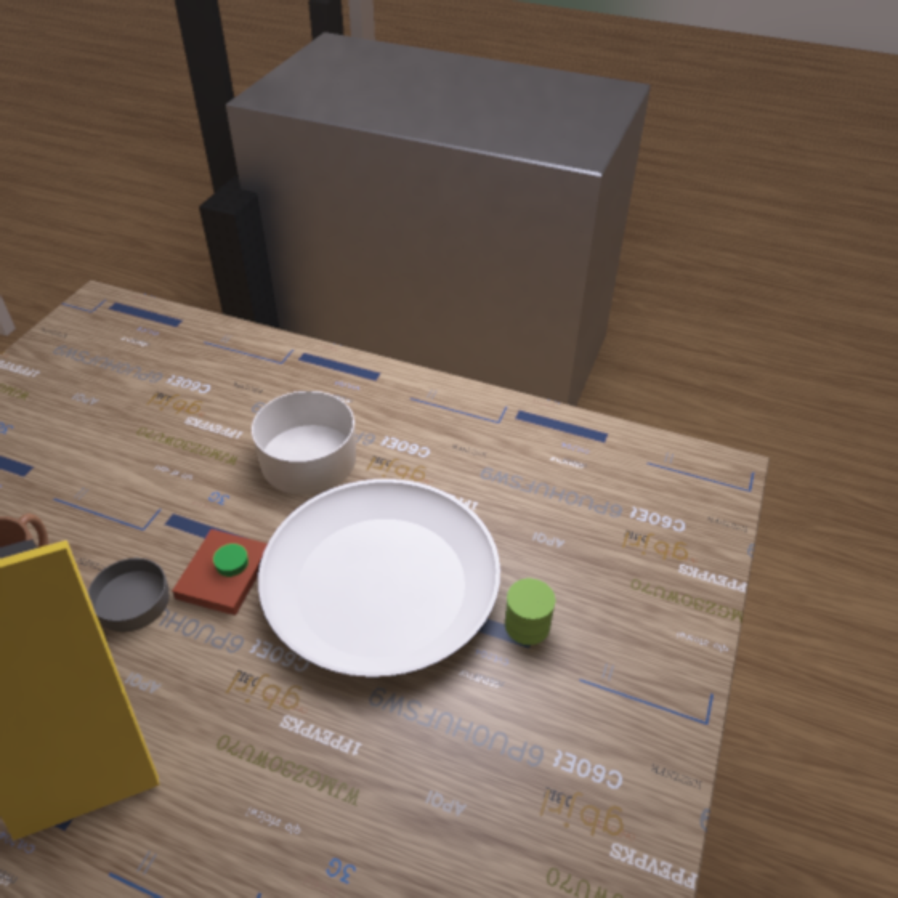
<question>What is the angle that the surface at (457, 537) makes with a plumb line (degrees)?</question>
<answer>57</answer>
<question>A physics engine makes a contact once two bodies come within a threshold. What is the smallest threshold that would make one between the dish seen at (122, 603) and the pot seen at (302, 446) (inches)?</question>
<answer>7</answer>
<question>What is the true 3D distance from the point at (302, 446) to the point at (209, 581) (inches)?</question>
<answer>9</answer>
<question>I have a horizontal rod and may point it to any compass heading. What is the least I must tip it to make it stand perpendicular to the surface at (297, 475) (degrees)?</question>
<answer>2</answer>
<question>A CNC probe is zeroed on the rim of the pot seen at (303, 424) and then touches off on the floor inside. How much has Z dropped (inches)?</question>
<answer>2</answer>
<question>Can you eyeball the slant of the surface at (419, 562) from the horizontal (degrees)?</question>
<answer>0</answer>
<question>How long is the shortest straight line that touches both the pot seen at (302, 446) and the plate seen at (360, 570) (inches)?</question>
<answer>1</answer>
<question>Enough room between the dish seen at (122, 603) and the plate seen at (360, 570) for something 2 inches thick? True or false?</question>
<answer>True.</answer>
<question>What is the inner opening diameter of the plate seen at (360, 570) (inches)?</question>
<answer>10</answer>
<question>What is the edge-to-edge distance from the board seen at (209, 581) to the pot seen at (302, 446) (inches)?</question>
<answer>3</answer>
